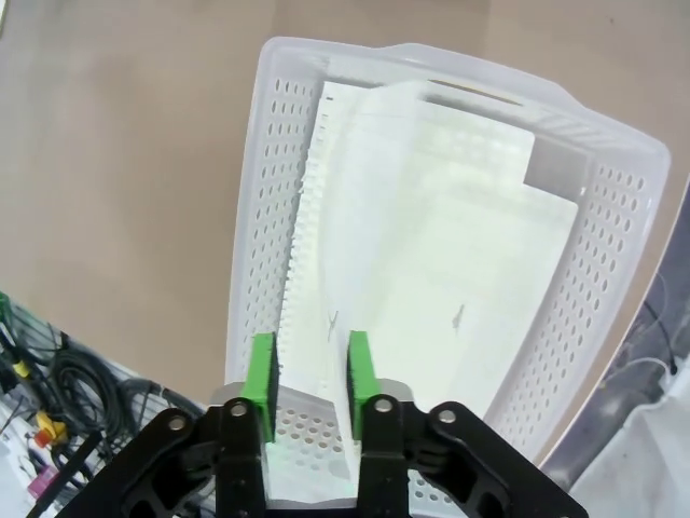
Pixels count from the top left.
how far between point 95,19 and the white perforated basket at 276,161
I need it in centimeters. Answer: Approx. 25.0 centimeters.
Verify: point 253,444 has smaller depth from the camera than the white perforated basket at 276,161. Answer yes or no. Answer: Yes.
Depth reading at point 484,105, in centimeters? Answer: Approx. 21.8 centimeters.
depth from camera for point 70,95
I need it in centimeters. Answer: Approx. 27.7 centimeters.
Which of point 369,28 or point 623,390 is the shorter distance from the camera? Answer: Point 369,28.
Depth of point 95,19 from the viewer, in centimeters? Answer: Approx. 24.8 centimeters.
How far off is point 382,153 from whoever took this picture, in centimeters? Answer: Approx. 24.4 centimeters.
